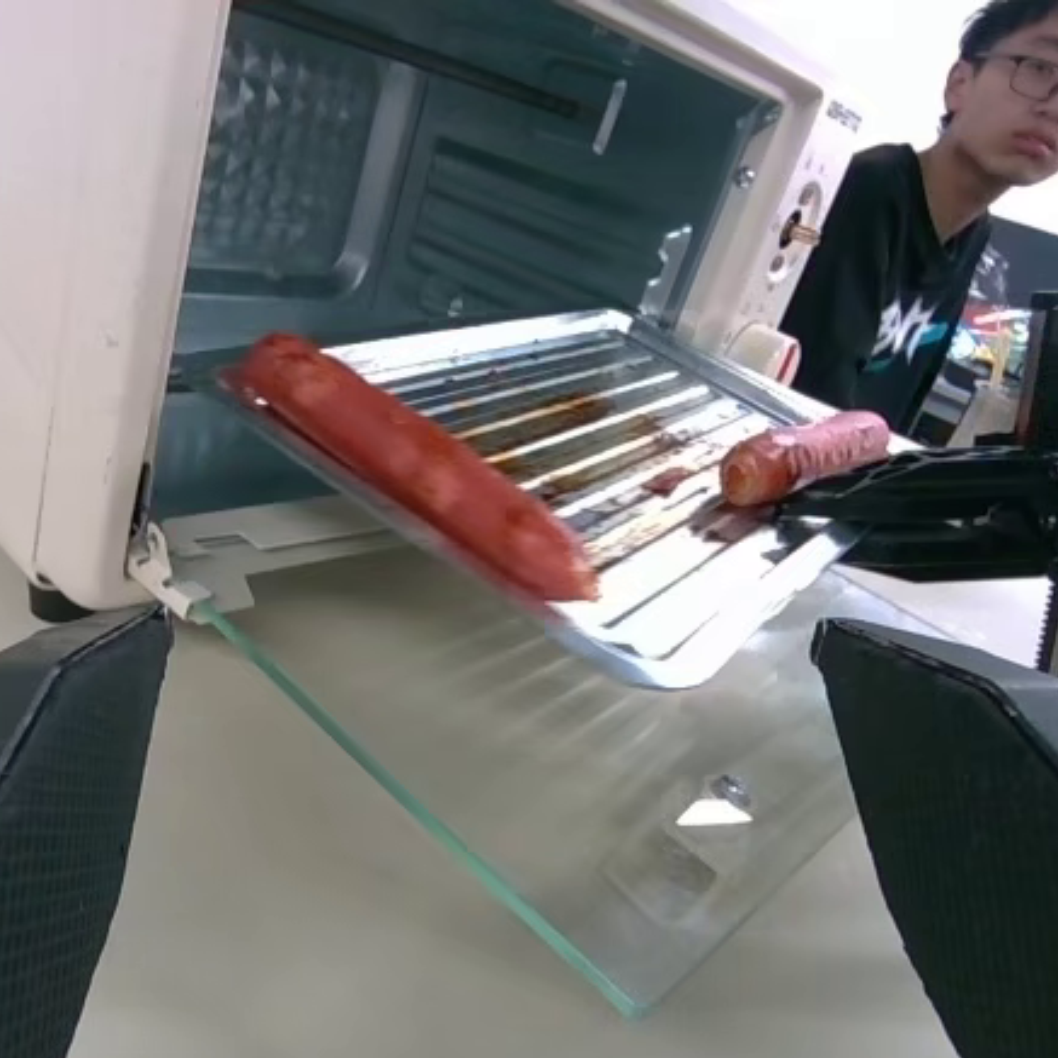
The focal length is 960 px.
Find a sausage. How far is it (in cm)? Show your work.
Position in the image: (357, 422)
Opposite edges: (402, 504), (451, 434)
Apparent size = sqrt((451 - 402)^2 + (504 - 434)^2) = 85 px
True size ≈ 2.0 cm
Depth = focal length * true size / apparent size = 960 * 2.0 / 85 = 22.6 cm
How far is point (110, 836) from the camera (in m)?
0.084
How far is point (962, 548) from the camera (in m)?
0.271
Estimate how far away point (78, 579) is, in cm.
23.3
